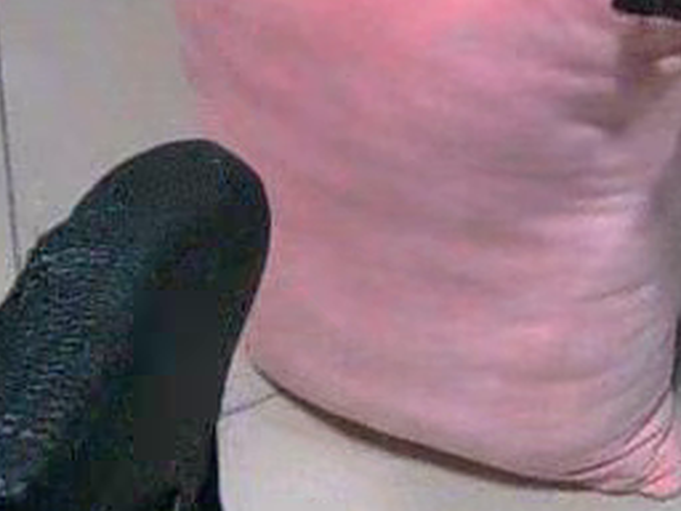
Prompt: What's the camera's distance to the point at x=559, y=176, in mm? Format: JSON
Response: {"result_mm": 429}

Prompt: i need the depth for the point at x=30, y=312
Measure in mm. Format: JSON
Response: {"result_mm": 72}

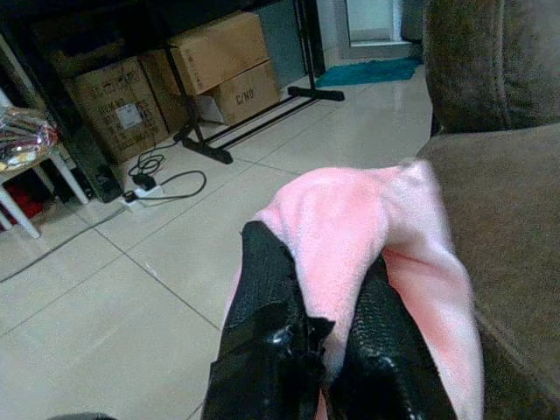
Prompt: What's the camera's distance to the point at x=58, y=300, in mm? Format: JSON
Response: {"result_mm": 933}

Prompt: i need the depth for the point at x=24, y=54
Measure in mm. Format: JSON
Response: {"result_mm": 1077}

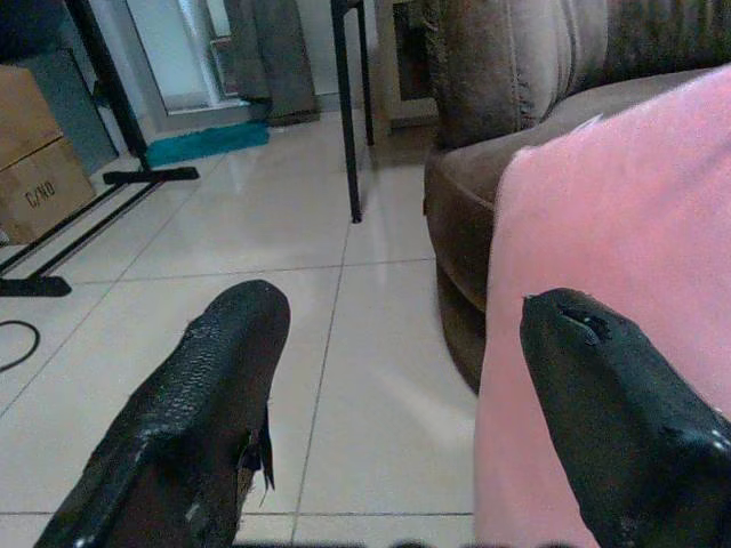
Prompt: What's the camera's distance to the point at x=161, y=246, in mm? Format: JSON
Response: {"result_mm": 1192}

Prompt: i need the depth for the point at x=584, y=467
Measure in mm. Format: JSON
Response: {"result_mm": 76}

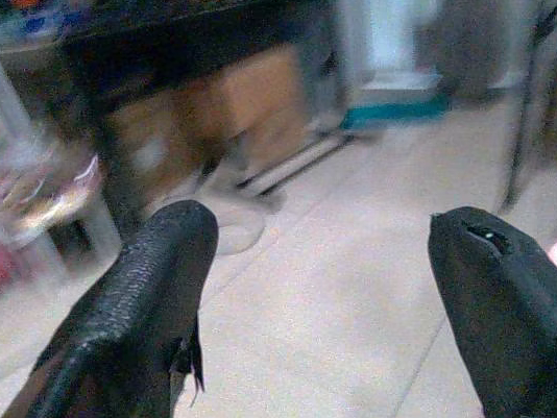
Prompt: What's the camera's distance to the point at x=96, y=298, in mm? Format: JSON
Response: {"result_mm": 64}

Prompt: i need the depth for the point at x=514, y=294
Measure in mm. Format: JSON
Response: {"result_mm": 67}

